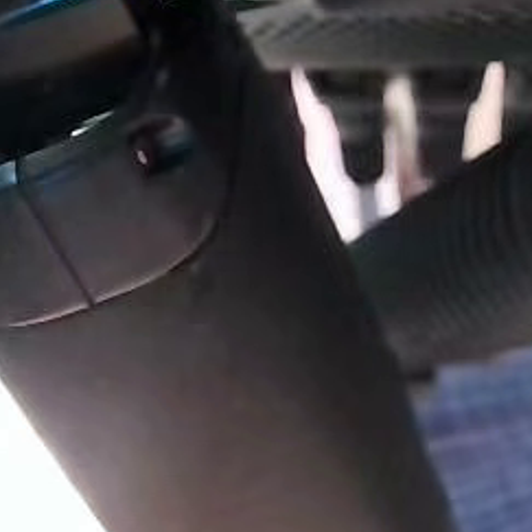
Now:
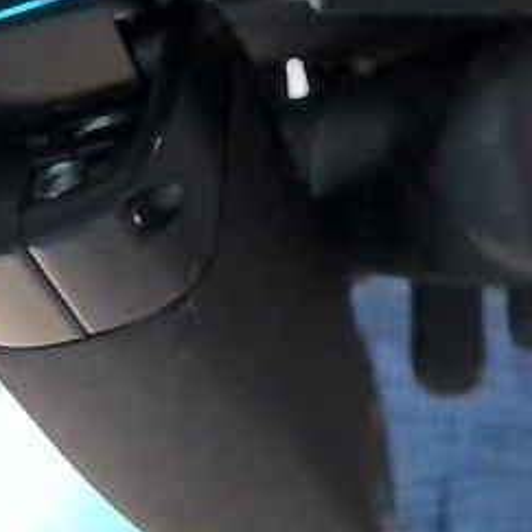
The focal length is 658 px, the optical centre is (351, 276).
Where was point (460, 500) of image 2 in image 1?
out of view
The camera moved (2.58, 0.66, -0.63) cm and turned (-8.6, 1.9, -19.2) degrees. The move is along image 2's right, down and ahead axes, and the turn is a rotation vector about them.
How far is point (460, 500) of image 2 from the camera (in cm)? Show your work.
In image 1: out of view, so can't triangulate
Depth: about 26.7 cm
